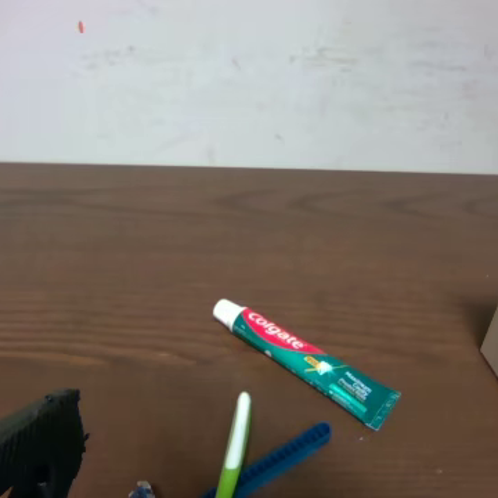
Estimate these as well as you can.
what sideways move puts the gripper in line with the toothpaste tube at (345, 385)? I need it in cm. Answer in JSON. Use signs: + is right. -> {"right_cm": 3.7}
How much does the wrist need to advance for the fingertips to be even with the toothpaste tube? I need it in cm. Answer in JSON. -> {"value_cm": 15.1}
